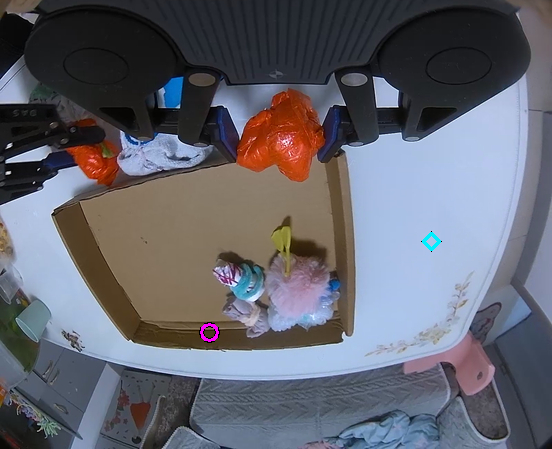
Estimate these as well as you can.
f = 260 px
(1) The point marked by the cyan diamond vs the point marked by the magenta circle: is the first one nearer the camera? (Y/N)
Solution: Y.
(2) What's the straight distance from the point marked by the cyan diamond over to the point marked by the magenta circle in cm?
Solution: 32
